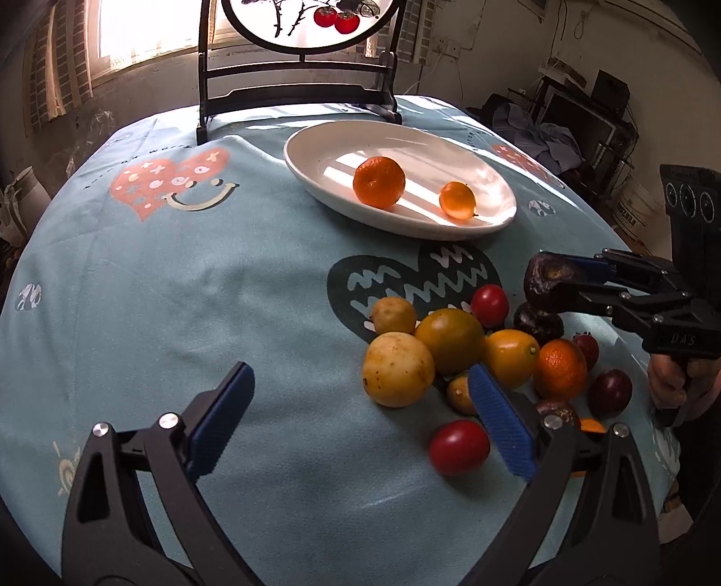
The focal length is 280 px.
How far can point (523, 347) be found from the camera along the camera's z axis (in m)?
0.13

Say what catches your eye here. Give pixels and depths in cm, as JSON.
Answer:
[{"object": "mandarin", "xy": [379, 182], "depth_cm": 21.3}, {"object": "smaller orange fruit", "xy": [458, 200], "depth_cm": 23.5}, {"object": "white plate", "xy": [316, 148], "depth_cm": 29.3}, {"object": "dark wooden stand", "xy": [297, 97], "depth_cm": 39.9}]

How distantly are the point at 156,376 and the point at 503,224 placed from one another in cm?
27.8

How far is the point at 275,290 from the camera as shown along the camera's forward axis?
17.6cm

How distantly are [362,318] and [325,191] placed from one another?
3.78 inches

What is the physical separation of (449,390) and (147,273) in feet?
0.72

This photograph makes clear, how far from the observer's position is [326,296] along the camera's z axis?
181 millimetres

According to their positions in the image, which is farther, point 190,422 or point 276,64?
point 276,64

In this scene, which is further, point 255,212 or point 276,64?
point 276,64

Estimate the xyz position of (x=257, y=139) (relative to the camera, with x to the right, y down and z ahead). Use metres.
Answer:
(-0.140, -0.198, 0.319)

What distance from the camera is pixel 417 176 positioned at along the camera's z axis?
302 millimetres

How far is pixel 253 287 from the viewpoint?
17.4 cm

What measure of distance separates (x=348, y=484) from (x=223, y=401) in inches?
3.03

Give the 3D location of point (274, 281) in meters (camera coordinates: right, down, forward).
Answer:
(-0.058, -0.003, 0.181)

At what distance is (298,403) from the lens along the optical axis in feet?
0.44

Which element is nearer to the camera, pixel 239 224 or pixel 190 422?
pixel 190 422

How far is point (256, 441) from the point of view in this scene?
0.380 ft

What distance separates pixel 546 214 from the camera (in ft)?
0.99
